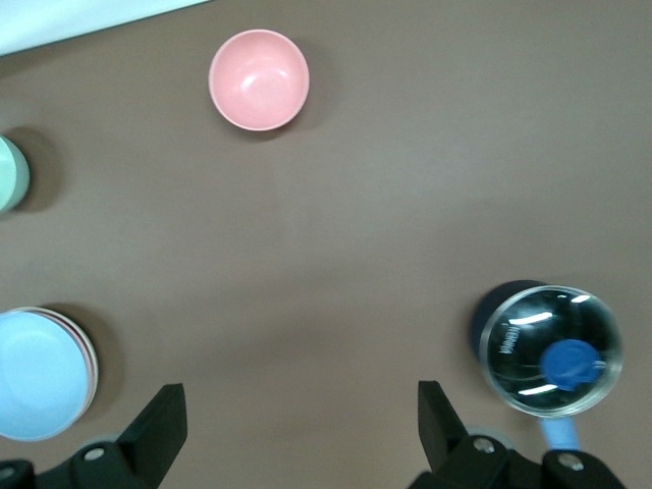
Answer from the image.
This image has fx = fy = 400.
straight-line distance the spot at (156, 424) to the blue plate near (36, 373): 661 mm
